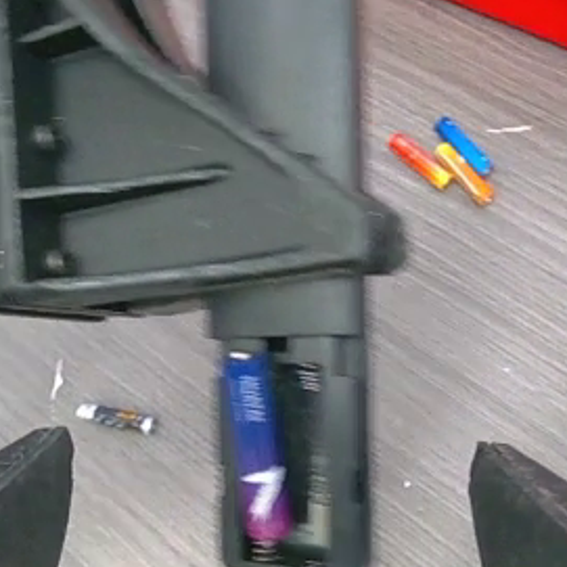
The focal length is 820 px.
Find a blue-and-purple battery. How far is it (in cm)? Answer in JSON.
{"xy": [260, 465], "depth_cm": 18.3}
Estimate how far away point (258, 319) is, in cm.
18.4
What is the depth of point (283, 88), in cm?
18.0
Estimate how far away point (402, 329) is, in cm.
43.3
